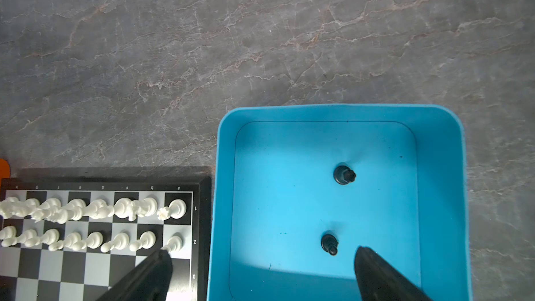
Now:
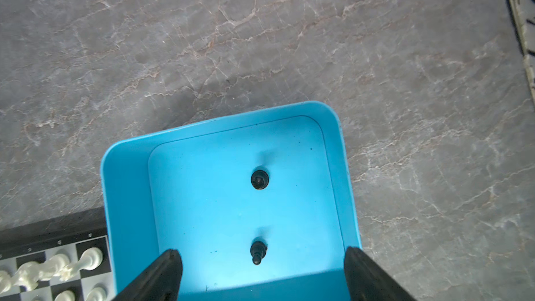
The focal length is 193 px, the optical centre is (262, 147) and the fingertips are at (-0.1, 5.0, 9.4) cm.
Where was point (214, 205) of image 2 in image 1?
[292, 189]
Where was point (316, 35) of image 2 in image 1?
[424, 47]
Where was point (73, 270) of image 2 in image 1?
[168, 214]
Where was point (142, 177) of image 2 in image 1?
[232, 148]
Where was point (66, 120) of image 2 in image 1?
[173, 85]
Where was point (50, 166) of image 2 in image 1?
[152, 121]
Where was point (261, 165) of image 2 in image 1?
[345, 161]
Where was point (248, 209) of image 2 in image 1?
[325, 201]
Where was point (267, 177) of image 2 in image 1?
[354, 174]
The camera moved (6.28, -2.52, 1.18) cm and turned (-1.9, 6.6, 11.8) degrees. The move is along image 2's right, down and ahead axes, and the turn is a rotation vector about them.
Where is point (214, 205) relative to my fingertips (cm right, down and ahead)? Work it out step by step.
Same point in image 1: (292, 189)
Lens distortion: small
With the camera's turn undone = (292, 189) rotated by (1.9, -6.6, -11.8) degrees = (277, 177)
Disparity in x = 277 - 214 = 63 px
Pixels from centre = 277 - 262 = 15 px
Depth = (focal length * move right - pixels from centre * move ahead) / disparity = (193 * 6.28 - 15 * 1.18) / 63 = (1212.04 - 17.7) / 63 = 1194.34 / 63 = 19.0 cm
Right of the camera ≈ -4.6 cm
Down from the camera ≈ 5.4 cm
Offset = (right, down, depth) - fingertips = (-4.6, 5.4, 19.0) - (-0.1, 5.0, 9.4) = (-4.5, 0.4, 9.6) cm
Between the fingers? no
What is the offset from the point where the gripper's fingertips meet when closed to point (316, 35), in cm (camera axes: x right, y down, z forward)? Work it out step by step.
Same point in image 1: (424, 47)
Lens distortion: small
With the camera's turn undone = (424, 47) rotated by (1.9, -6.6, -11.8) degrees = (370, 20)
Disparity in x = 370 - 316 = 54 px
Pixels from centre = 370 - 262 = 108 px
Depth = (focal length * move right - pixels from centre * move ahead) / disparity = (193 * 6.28 - 108 * 1.18) / 54 = (1212.04 - 127.44) / 54 = 1084.6 / 54 = 20.1 cm
Right of the camera ≈ 5.7 cm
Down from the camera ≈ -10.9 cm
Offset = (right, down, depth) - fingertips = (5.7, -10.9, 20.1) - (-0.1, 5.0, 9.4) = (5.8, -15.9, 10.7) cm
Between the fingers? no
